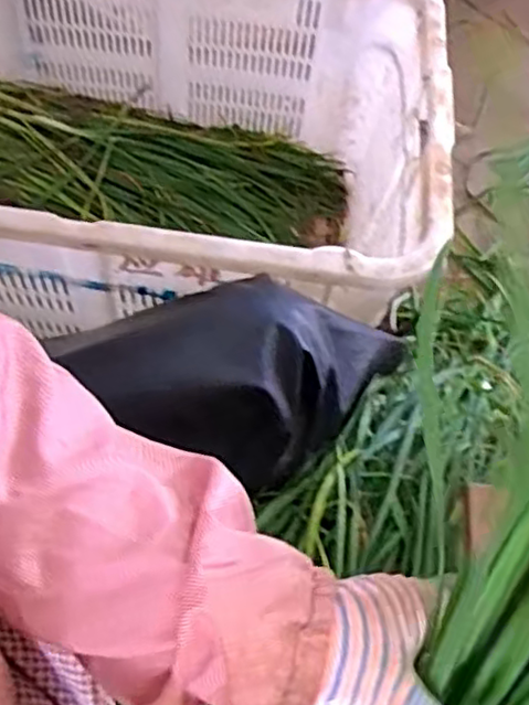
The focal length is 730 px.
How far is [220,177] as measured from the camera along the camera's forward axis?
3.455 ft

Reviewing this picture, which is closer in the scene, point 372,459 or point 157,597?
point 157,597

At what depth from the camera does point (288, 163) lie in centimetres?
109.7

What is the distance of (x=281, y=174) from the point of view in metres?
1.087

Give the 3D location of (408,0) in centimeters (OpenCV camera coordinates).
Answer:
(17.7, -43.4, 86.2)

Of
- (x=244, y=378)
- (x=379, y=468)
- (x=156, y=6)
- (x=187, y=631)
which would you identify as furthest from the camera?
(x=156, y=6)

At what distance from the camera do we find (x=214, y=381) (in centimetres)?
48.5

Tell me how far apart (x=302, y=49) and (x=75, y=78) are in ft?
1.094

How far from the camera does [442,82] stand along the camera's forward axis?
0.765 meters

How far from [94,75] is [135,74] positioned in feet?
0.200

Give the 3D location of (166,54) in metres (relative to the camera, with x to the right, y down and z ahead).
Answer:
(-0.139, -0.423, 0.996)

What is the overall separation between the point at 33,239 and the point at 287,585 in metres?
0.431

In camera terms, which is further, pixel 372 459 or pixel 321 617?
pixel 372 459

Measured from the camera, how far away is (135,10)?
36.94 inches

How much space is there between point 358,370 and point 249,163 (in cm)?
58.3

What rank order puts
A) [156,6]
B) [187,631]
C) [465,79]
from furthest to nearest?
[465,79] > [156,6] > [187,631]

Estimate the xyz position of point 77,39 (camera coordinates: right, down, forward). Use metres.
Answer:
(-0.260, -0.437, 0.976)

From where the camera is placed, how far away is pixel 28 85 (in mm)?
1034

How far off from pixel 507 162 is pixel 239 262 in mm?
752

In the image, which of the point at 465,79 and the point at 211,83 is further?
the point at 465,79

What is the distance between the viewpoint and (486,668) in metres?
0.330

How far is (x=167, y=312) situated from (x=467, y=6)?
3.990 feet

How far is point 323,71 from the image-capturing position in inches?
39.06
